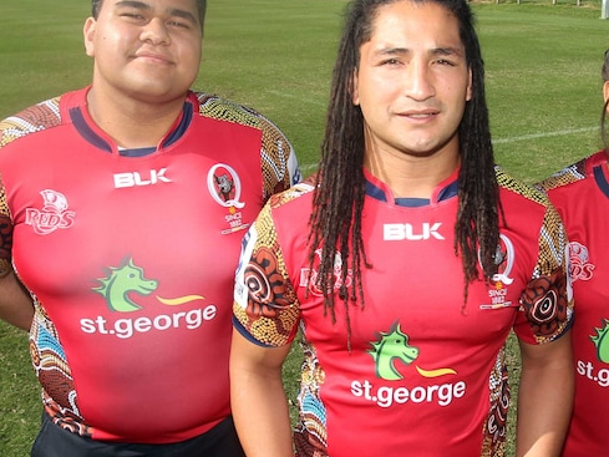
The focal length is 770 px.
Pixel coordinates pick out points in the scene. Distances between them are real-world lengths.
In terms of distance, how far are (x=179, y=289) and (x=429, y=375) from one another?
75 cm

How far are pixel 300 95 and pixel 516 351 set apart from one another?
910 cm

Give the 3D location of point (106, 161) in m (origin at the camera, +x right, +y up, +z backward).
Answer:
(-0.56, 0.19, -2.26)

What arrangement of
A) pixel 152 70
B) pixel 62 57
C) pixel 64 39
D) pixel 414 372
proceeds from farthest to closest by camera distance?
pixel 64 39 > pixel 62 57 > pixel 152 70 > pixel 414 372

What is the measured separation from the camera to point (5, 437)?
3.90 m

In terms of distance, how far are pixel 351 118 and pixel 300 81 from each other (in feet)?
41.5

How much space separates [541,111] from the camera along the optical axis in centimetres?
1132

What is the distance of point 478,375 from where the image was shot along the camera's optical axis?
73.6 inches

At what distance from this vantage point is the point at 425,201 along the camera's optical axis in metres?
1.86

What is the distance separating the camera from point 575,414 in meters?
2.38

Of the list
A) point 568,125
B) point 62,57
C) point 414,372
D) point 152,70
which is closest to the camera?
point 414,372

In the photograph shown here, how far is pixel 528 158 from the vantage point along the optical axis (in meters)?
8.64

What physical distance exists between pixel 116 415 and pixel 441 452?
960 millimetres

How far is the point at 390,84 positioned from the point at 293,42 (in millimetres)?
19743

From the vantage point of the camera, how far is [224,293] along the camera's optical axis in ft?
7.21

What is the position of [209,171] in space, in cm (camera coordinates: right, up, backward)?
(-27, 17, -227)

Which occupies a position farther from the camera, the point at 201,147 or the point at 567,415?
the point at 201,147

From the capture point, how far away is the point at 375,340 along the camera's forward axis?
1.83 meters

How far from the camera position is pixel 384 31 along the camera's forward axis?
1782 millimetres

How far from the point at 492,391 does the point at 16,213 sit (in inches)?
54.9

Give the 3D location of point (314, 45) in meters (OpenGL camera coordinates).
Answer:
(0.27, 4.79, -20.21)

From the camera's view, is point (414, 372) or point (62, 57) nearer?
point (414, 372)

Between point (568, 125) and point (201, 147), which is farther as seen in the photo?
point (568, 125)
